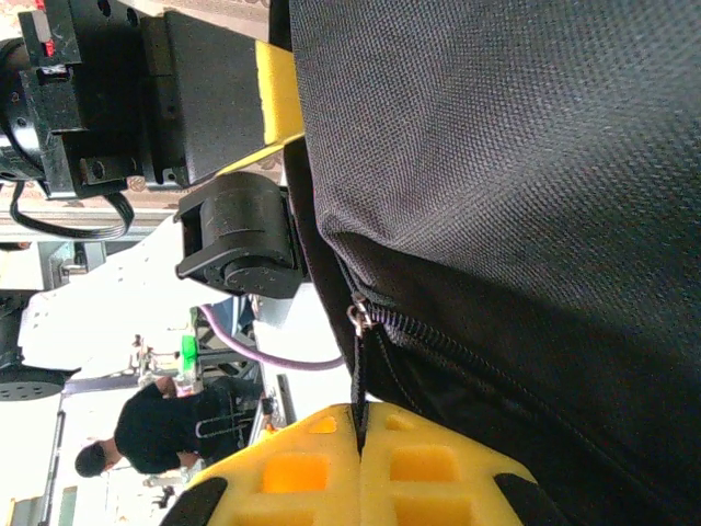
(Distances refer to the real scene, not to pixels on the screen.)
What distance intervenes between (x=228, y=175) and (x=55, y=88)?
0.182 metres

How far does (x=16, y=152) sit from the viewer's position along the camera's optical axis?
0.168m

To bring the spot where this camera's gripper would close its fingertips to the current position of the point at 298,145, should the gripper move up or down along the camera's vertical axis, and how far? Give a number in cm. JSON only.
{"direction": "up", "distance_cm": 8.3}

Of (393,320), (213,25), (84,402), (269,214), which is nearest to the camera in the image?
(393,320)

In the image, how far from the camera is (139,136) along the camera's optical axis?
0.546 ft

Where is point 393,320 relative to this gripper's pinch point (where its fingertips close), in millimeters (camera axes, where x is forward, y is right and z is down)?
(20, 9, -20)

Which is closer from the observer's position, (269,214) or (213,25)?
(213,25)

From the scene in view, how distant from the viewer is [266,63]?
15.1 cm

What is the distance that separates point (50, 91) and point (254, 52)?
6.7cm

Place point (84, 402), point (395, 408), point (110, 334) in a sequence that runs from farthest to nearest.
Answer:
point (84, 402) > point (110, 334) > point (395, 408)

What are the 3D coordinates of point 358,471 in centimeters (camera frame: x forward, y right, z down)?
(6.4, 0.1, 3.1)

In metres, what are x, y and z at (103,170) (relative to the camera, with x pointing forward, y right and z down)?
(0.155, -0.092, -0.034)

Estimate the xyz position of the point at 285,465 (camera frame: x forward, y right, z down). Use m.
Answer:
(0.071, -0.011, 0.034)

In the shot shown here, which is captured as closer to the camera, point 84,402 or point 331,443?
point 331,443

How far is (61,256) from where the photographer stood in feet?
2.633

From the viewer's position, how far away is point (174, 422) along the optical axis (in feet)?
7.848

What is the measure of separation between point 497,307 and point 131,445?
8.734 feet

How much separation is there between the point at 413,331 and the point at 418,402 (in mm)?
18

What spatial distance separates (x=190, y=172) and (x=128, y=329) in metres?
0.254

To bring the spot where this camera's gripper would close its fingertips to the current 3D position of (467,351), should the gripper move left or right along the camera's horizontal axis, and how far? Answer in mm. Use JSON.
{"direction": "right", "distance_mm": 27}

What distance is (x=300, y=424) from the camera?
8.0 cm

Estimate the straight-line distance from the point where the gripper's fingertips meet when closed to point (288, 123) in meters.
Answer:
0.112

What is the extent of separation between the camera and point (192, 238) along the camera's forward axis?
323 millimetres

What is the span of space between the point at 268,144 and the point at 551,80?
111mm

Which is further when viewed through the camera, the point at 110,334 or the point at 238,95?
the point at 110,334

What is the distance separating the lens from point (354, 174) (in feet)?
0.391

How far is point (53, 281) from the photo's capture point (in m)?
0.802
